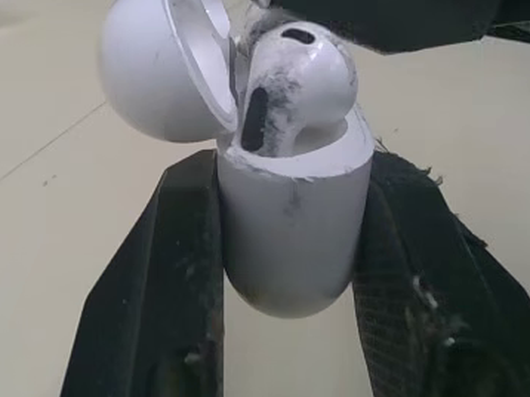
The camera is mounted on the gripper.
- A pointer held at the lid should indicate the white earbud at (302, 74). Which way in the image does it aim horizontally, right or left?
- right
- If the white earbud at (302, 74) should be pushed away from the lid, do the fingers go on its left or right side in the camera image?
- left
